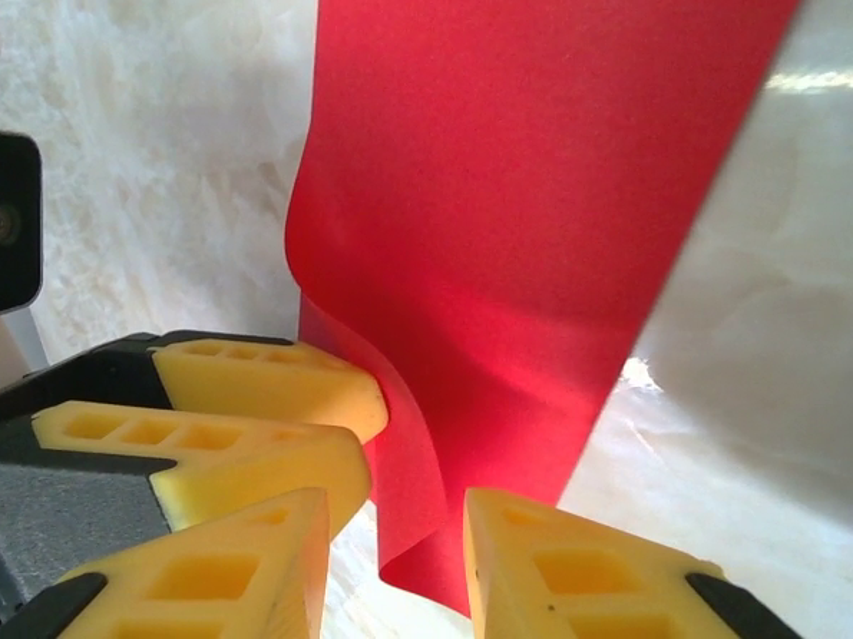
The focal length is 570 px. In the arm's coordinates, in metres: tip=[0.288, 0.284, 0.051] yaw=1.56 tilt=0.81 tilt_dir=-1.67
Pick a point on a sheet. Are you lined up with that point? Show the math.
Sheet: pixel (538, 166)
Going straight down, the gripper lands at: (535, 417)
Error right in the image: about -0.005 m
Error up in the image: about 0.052 m
Image right, in the arm's axes = (cos(yaw), sin(yaw)) = (cos(1.56), sin(1.56)) = (0.011, 1.000)
Image up, in the arm's axes = (-sin(yaw), cos(yaw)) = (-1.000, 0.011)
Move = error right * image right + error up * image up = -0.005 * (0.011, 1.000) + 0.052 * (-1.000, 0.011) = (-0.052, -0.004) m
Target = tip + move = (0.288, 0.284) + (-0.052, -0.004) = (0.236, 0.280) m
Length of the move = sqrt((-0.052)^2 + (-0.004)^2) = 0.052 m
Lined up (within 0.02 m)? 0.052 >= 0.02, so no
